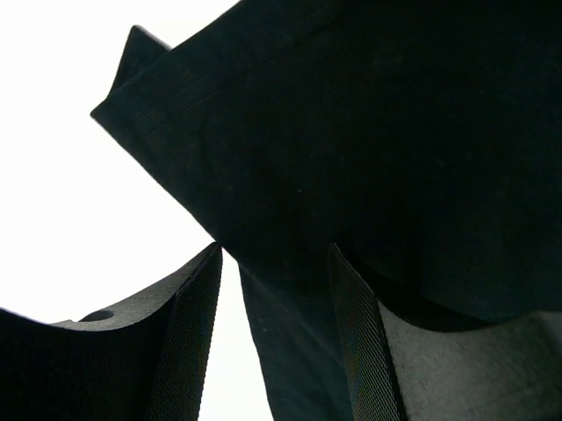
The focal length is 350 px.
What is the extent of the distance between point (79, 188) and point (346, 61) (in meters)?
0.144

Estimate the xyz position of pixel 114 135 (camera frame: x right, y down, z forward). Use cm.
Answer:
(-7.0, -3.2, 14.4)

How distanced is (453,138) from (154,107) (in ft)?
0.378

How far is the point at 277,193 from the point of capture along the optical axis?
0.476 ft

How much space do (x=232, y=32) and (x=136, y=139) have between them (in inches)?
2.32

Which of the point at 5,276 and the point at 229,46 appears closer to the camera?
the point at 229,46

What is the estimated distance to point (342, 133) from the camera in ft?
0.430

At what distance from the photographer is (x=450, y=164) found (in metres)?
0.129

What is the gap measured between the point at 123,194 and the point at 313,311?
0.359 feet

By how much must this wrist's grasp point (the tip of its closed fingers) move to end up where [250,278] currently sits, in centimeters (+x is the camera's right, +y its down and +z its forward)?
(-1.1, 1.3, 1.4)

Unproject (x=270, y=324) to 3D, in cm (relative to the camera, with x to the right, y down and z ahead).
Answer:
(-0.6, 5.6, 17.4)

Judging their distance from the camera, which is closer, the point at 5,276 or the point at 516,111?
the point at 516,111

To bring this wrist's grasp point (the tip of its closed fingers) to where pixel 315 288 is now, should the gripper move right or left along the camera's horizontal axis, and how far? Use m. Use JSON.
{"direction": "right", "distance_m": 0.019}

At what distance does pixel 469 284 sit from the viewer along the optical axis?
0.145 m

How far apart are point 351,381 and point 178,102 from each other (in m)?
0.120

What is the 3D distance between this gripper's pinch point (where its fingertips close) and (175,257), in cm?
6.0

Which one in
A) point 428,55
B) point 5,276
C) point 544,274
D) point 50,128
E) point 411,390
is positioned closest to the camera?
point 411,390

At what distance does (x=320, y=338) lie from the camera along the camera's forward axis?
0.168 metres

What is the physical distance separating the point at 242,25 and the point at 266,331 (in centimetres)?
14.0

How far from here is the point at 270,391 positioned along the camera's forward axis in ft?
0.642

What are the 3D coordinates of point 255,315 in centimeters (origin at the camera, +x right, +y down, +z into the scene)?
(-1.4, 5.2, 17.4)

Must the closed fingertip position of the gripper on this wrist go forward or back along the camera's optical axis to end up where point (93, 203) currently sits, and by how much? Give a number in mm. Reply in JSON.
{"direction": "forward", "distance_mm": 28}

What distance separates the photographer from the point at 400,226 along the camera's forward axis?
14.1cm

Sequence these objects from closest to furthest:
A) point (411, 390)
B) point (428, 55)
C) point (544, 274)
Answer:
point (411, 390) < point (428, 55) < point (544, 274)

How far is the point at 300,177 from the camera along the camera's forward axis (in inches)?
5.54

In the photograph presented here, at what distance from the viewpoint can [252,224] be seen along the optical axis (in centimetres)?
15.2

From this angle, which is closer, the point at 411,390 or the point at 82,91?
the point at 411,390
